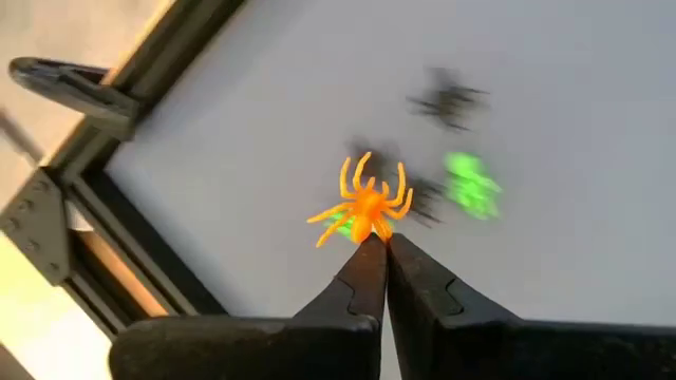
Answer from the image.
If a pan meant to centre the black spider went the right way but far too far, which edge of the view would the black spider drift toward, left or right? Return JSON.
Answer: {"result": "left"}
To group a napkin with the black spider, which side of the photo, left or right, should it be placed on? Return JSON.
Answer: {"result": "right"}
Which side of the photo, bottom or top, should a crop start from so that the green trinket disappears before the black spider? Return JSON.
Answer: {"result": "bottom"}
